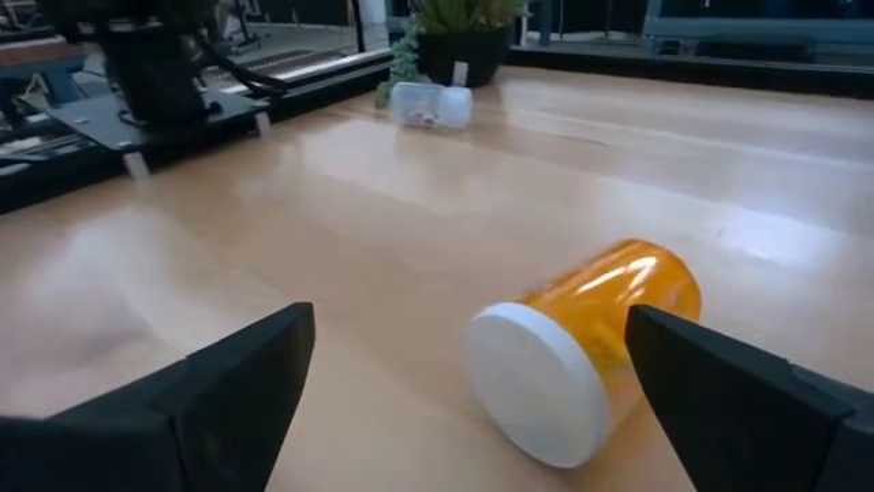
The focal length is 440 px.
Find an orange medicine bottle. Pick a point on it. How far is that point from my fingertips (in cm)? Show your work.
Where the fingertips would meet: at (479, 318), depth ≈ 10.9 cm
Orange medicine bottle: at (556, 387), depth ≈ 10.6 cm
Forward = object depth − fingertip depth = 10.6 − 10.9 = -0.3 cm
Right of the fingertips ≈ 1.8 cm
Down from the fingertips ≈ 1.6 cm
Total distance = √(forward² + right² + down²) = √((-0.3)² + 1.8² + 1.6²) = 2.4 cm
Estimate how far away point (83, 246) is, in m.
0.251
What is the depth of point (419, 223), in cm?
24.3
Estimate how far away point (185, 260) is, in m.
0.230
